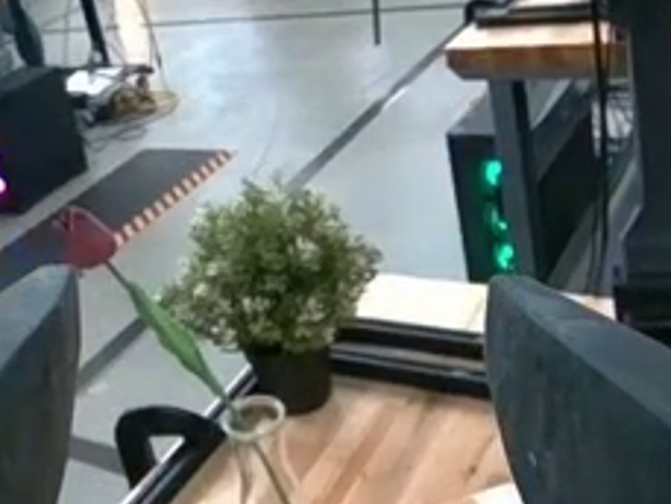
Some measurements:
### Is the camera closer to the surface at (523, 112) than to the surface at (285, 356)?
No.

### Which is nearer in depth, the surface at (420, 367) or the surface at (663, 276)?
surface at (663, 276)

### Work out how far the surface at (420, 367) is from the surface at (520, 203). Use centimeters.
122.9

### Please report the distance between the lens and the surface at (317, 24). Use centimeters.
507.6

